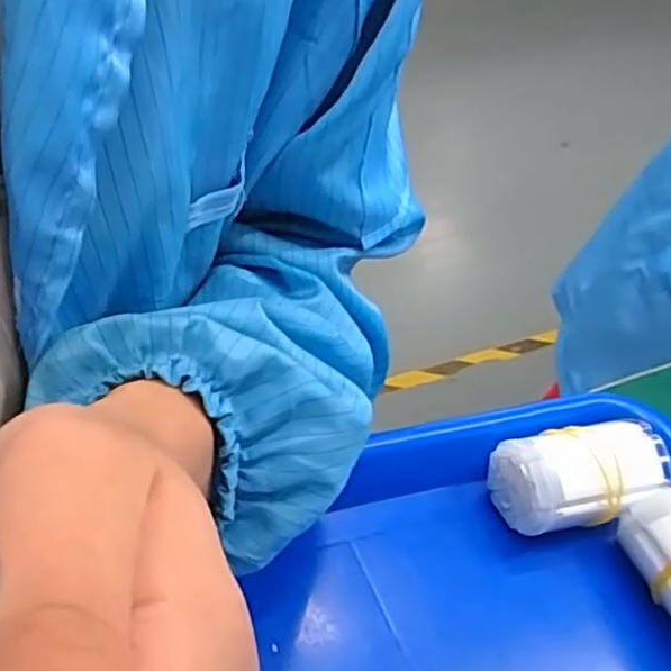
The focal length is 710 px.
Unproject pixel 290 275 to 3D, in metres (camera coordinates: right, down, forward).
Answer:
(-0.021, -0.022, 0.292)

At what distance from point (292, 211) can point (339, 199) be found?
22mm

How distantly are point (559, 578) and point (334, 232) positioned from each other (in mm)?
171

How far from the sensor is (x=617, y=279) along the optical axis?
0.906m

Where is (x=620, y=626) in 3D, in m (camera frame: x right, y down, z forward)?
(0.109, 0.117, 0.295)

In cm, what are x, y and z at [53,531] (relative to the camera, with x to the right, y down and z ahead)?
(-4.3, 3.0, 10.0)

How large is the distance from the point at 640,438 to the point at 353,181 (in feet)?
0.515

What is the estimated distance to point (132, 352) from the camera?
0.198m

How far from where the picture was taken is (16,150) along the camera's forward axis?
165mm

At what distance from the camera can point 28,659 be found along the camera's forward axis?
8.2 centimetres

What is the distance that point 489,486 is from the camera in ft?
1.055

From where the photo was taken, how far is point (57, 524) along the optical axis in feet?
0.331

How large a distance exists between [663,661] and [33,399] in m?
0.253

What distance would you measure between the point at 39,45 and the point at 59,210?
3.9cm

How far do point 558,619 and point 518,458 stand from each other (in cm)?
6.5

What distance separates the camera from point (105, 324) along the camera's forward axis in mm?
197

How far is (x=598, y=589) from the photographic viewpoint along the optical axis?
305mm

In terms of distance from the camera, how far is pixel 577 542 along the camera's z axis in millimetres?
318
